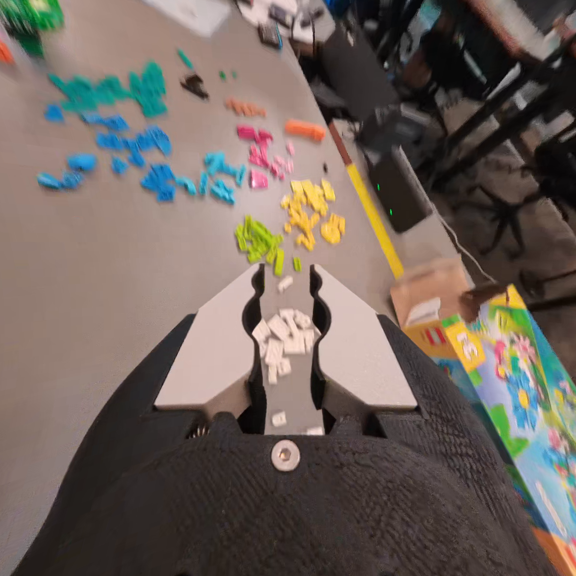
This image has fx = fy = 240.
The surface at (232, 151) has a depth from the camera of 0.335 m.
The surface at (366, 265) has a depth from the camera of 0.351 m.
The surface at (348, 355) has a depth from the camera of 0.077 m.
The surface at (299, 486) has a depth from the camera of 0.046 m.
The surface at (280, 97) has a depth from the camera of 0.417 m.
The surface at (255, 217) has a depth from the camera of 0.310 m.
